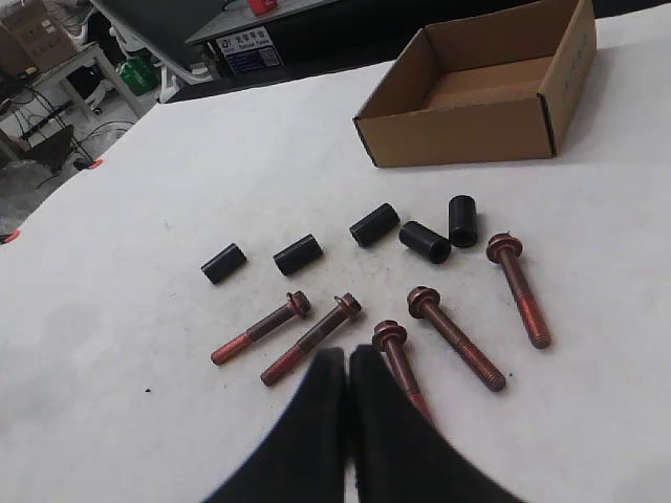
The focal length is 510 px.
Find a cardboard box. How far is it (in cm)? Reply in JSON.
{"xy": [483, 88], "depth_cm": 47.5}
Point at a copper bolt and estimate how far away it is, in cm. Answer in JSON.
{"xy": [504, 248], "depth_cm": 30.2}
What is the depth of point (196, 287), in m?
0.43
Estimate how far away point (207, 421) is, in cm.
31.4
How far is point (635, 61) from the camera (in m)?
0.39
